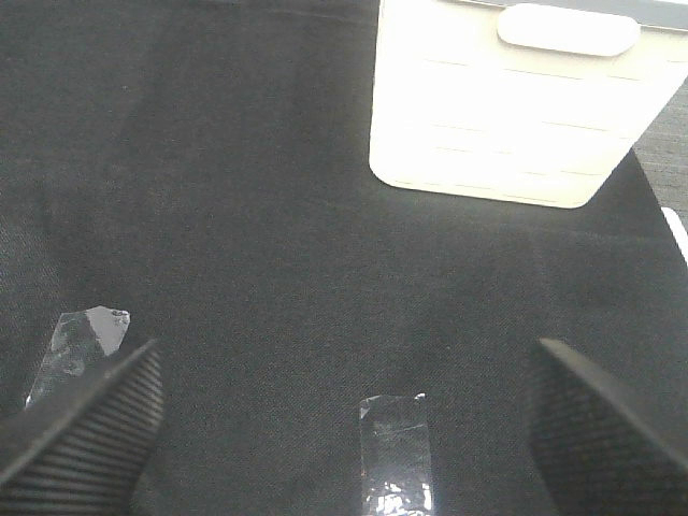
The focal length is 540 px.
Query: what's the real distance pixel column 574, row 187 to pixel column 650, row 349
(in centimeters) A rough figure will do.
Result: Best guess: 15 cm.
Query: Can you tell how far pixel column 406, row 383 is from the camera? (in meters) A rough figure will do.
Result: It's roughly 0.38 m from the lens.
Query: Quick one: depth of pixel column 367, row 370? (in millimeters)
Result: I'd estimate 385 mm.
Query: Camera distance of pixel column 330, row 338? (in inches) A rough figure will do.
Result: Roughly 16 in.
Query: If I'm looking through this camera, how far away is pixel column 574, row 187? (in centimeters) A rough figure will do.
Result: Pixel column 574, row 187 sits about 48 cm away.
